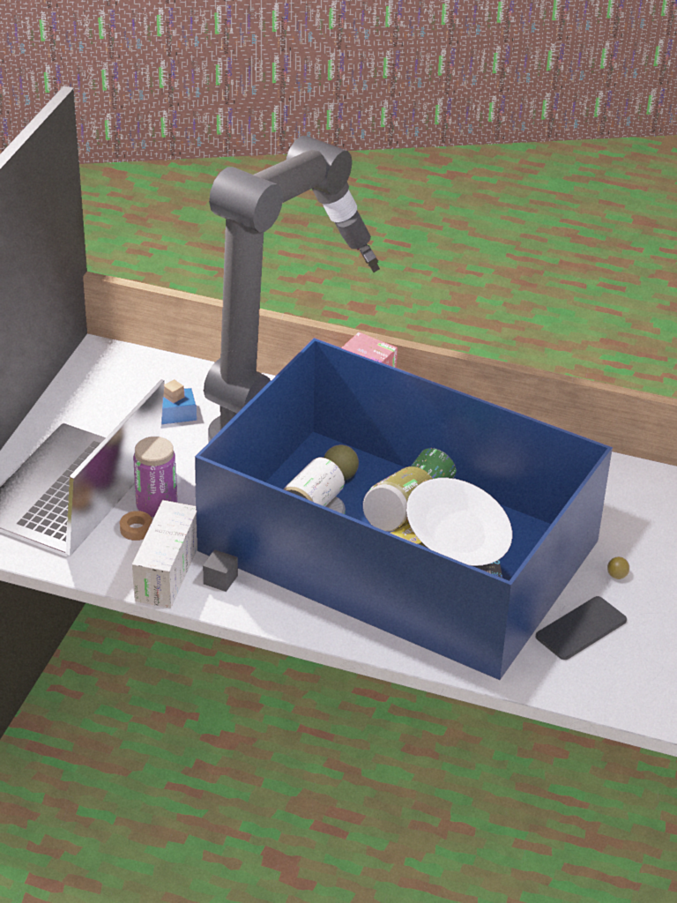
Report the depth value at pixel x=595, y=522. Measure in m. Answer in JSON.
=> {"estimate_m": 3.30}
Is the phone at x=581, y=628 at less than 6m from the camera? Answer in JSON.
=> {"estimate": true}
What's the camera's distance to the block at x=220, y=570? Measure in m. Answer in JSON.
=> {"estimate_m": 3.21}
